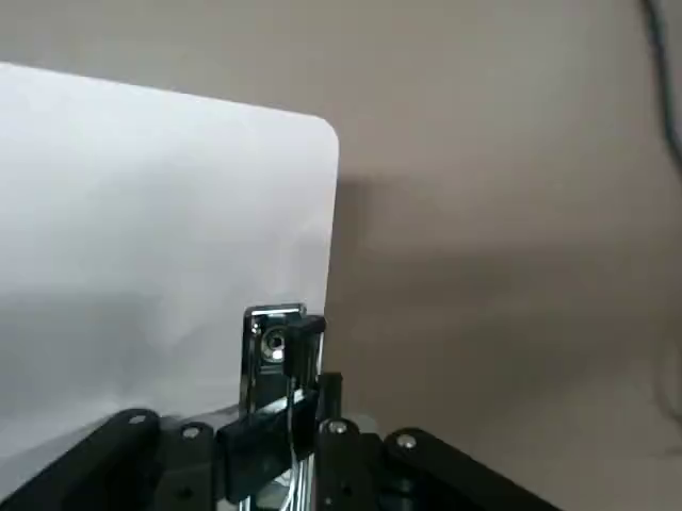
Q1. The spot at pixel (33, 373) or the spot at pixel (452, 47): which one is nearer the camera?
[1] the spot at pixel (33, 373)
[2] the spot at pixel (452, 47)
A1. 1

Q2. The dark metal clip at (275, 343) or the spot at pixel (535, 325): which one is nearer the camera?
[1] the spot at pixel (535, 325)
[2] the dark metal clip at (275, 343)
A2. 2

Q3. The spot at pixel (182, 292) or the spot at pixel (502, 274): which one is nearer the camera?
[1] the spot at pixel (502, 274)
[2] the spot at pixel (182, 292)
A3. 2

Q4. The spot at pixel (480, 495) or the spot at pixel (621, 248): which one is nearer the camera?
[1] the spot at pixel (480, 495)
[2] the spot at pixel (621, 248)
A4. 1

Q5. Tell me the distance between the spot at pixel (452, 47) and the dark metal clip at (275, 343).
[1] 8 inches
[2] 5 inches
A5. 1

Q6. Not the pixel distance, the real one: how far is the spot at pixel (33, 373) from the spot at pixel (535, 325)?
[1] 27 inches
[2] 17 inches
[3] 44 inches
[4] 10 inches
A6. 4

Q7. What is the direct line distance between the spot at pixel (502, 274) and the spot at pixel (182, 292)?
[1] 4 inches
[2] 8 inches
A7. 2

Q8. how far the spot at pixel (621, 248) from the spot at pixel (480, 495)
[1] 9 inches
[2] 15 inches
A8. 1

